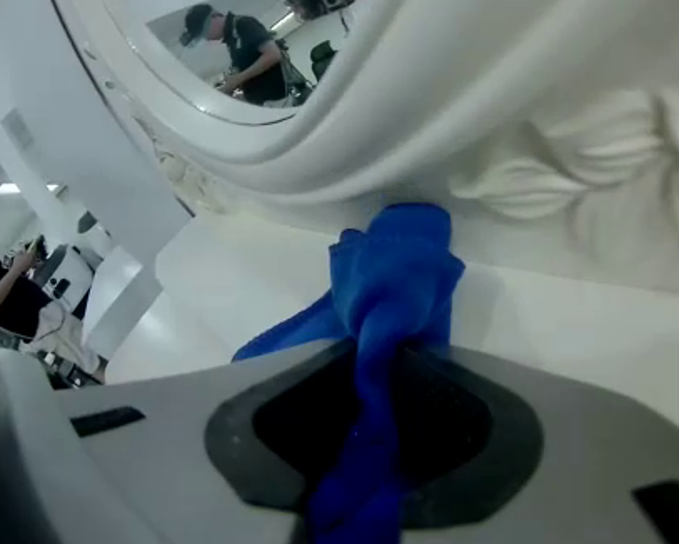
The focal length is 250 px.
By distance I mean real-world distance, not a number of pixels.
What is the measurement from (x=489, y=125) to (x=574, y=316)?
3.74 inches

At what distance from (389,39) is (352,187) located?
7.0cm

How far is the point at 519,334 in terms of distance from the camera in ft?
0.33

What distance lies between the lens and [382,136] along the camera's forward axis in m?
0.08

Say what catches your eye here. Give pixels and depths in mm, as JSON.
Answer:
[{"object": "bunched blue fabric cloth", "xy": [386, 297], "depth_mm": 102}]

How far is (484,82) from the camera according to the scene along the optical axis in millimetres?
48

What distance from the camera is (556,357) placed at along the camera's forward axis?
8.6 cm

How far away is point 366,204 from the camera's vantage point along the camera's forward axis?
14.1cm

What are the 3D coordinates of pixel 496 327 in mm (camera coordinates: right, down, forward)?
(74, 30, 109)

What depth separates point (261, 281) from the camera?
0.23 m

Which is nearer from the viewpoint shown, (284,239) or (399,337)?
(399,337)

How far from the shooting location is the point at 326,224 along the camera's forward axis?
7.91 inches

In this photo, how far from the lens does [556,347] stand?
0.09 metres

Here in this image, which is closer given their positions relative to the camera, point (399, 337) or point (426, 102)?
point (426, 102)

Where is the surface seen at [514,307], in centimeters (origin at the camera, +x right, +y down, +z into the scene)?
(8.4, 2.1, 10.7)

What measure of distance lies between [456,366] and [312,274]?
5.36 inches

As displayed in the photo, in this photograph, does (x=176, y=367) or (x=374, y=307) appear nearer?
(x=374, y=307)

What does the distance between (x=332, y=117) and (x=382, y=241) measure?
5.6 cm
